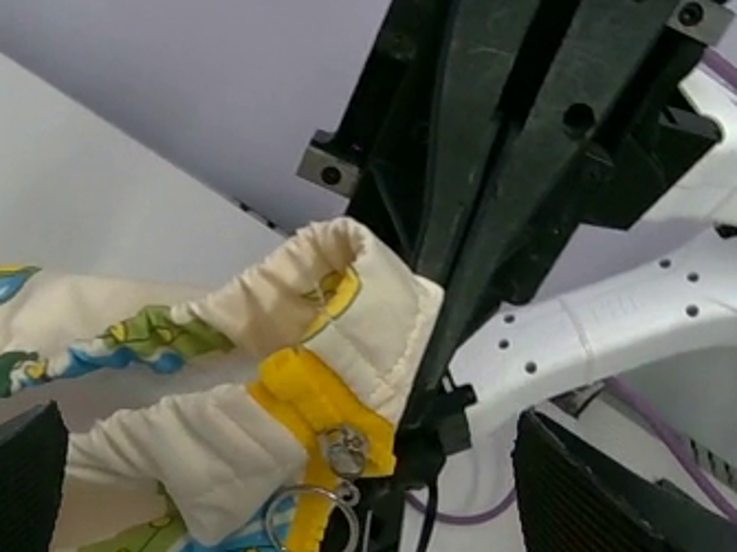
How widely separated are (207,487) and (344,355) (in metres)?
0.039

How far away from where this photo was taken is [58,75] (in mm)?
742

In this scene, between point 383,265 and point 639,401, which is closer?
point 383,265

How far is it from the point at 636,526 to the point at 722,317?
1.450 ft

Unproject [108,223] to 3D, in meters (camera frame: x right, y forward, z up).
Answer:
(-0.202, 0.662, 0.041)

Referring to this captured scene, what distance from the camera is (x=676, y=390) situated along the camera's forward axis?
1.004 meters

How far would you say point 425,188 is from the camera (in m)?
0.202

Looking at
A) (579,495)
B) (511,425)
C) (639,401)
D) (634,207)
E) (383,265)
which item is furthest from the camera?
(639,401)

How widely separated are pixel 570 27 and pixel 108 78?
61.1cm

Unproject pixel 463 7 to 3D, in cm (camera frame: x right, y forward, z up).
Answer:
(2.2, 20.3, 6.2)

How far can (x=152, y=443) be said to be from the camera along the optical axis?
0.549ft

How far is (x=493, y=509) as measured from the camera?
72.8cm

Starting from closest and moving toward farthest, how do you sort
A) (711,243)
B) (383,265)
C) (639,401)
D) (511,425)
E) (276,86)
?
(383,265), (711,243), (276,86), (511,425), (639,401)

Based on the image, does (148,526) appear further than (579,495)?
Yes

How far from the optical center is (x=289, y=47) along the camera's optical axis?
0.715 m

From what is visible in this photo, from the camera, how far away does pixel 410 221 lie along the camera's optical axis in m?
0.211

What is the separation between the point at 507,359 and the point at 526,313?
0.105 ft

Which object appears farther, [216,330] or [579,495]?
[216,330]

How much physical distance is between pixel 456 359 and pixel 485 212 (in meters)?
0.325

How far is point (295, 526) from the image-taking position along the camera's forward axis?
186 millimetres

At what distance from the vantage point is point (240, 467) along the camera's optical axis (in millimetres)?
169

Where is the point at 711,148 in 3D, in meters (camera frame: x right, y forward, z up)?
(0.139, 0.359, 0.051)

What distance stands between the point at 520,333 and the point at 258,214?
36.4 cm
